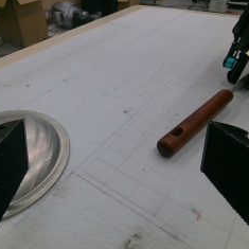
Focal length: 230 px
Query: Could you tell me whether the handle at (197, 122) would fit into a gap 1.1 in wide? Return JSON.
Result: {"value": true}
